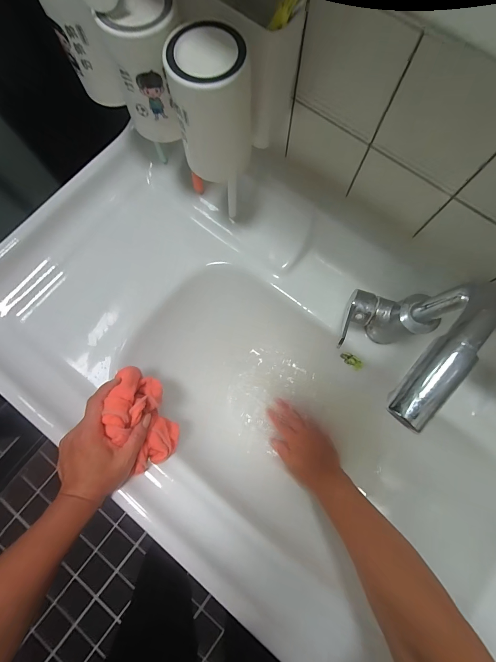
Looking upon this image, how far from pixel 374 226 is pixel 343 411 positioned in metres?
0.288

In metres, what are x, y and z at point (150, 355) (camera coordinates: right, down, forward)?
(-0.155, 0.039, 0.474)

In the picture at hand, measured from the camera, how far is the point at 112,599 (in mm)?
1015

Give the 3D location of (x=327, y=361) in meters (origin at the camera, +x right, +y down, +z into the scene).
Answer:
(0.137, 0.052, 0.516)

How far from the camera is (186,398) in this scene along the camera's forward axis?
494 mm

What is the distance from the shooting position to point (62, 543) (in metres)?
0.294

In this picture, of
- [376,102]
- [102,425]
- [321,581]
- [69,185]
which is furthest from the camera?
[69,185]

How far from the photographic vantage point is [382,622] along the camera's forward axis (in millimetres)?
293

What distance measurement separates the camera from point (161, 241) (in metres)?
0.540

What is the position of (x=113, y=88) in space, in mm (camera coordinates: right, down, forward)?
(-140, -252, 311)

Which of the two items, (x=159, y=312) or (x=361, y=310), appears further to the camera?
(x=159, y=312)

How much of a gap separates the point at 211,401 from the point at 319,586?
292 mm

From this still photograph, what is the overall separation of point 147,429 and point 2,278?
0.305 meters

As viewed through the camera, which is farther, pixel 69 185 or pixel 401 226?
pixel 69 185

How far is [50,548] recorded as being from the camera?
284mm

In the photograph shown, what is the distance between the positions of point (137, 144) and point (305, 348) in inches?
17.02

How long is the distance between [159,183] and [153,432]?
394 millimetres

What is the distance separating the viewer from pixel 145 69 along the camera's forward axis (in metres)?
0.263

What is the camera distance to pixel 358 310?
0.367 meters

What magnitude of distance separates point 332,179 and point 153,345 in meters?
0.351

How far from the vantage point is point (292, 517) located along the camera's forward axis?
44.6 cm

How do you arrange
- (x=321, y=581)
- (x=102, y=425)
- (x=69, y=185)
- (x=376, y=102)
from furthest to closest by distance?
(x=69, y=185), (x=321, y=581), (x=102, y=425), (x=376, y=102)

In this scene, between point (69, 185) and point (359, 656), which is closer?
point (359, 656)
